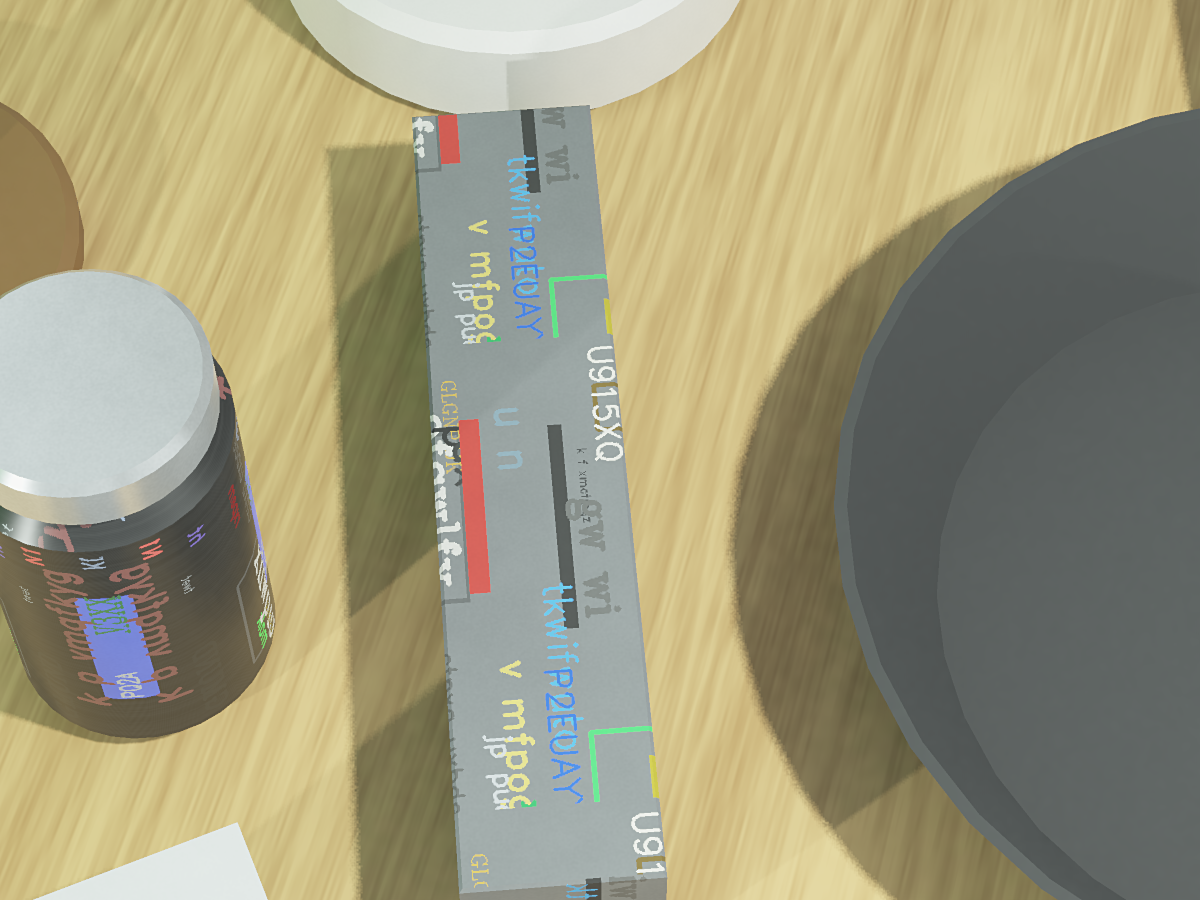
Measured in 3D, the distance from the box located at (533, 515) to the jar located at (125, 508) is 10.9 centimeters.
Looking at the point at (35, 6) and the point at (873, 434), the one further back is the point at (35, 6).
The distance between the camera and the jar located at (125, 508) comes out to 60.7 centimeters.
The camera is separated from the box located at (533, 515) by 67.8 centimeters.
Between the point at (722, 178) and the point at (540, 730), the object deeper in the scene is the point at (722, 178).
